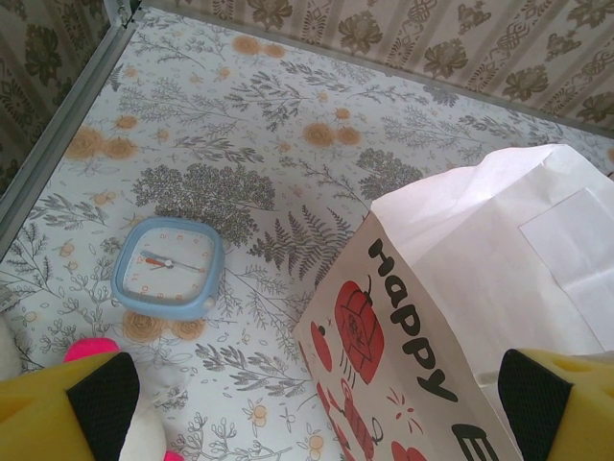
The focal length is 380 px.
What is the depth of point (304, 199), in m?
0.447
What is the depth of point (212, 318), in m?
0.367
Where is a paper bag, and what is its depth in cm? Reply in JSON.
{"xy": [474, 263], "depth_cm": 21.2}
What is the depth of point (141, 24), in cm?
51.8
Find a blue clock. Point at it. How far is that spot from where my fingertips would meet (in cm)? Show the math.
Where the fingertips would meet: at (317, 368), depth ≈ 9.4 cm
Blue clock: at (167, 273), depth ≈ 34.3 cm
Forward = object depth − fingertip depth = 34.3 − 9.4 = 24.9 cm
Right of the fingertips ≈ -13.3 cm
Down from the fingertips ≈ 0.4 cm
Total distance = √(forward² + right² + down²) = √(24.9² + (-13.3)² + 0.4²) = 28.2 cm
